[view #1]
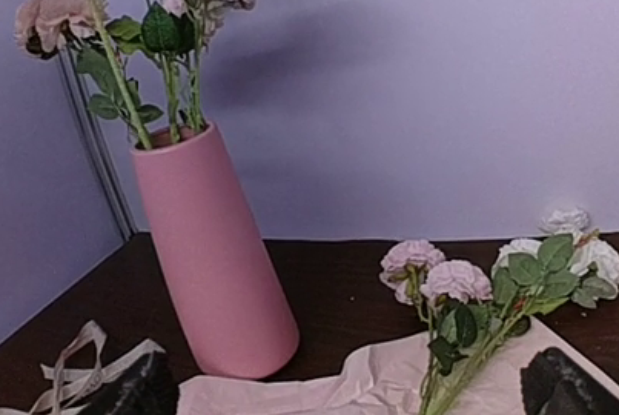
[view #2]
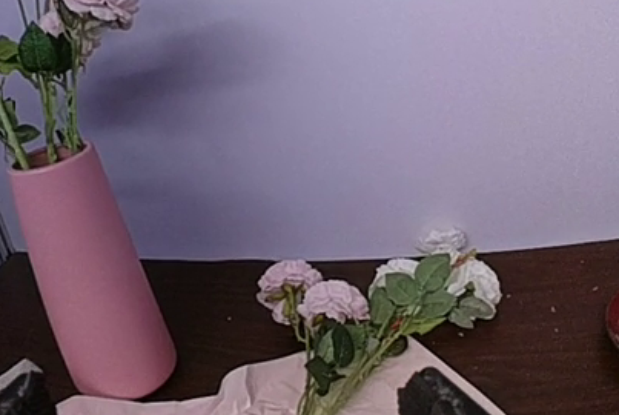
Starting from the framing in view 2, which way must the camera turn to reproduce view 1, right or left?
Left.

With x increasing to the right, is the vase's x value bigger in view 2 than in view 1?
No.

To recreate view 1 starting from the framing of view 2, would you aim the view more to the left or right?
Left.

